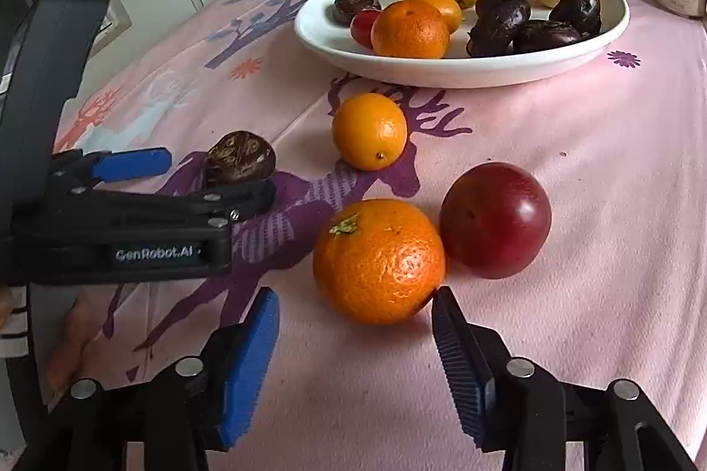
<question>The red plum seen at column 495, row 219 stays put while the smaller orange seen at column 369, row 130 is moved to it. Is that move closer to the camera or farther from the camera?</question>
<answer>closer</answer>
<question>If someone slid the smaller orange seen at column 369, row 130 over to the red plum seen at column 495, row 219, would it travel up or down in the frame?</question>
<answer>down</answer>
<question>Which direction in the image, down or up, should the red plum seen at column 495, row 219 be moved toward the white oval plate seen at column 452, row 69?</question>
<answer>up</answer>
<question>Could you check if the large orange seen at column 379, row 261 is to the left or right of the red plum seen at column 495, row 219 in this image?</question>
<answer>left</answer>
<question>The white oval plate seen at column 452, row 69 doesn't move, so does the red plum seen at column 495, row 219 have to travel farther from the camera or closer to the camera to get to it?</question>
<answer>farther</answer>
